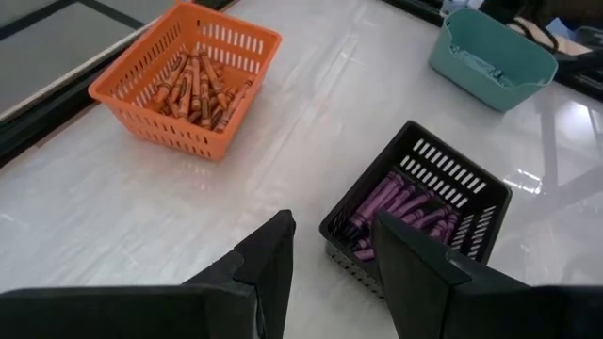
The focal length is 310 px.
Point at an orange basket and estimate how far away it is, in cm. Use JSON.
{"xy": [239, 43], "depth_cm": 33.0}
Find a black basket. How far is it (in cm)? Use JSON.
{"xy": [417, 154], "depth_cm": 30.8}
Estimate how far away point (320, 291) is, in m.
0.248
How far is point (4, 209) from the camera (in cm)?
22.9
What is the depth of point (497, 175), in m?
0.366
